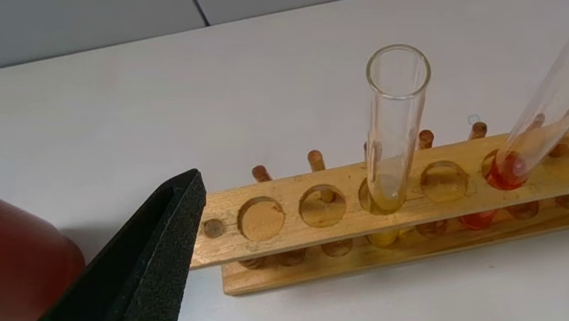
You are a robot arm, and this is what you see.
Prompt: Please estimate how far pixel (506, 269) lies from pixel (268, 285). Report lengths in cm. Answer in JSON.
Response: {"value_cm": 15.1}

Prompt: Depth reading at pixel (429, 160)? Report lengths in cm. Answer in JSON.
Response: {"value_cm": 23.1}

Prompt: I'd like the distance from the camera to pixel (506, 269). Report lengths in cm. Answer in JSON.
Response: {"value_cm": 28.1}

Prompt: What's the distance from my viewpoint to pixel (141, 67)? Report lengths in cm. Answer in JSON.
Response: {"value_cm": 41.0}

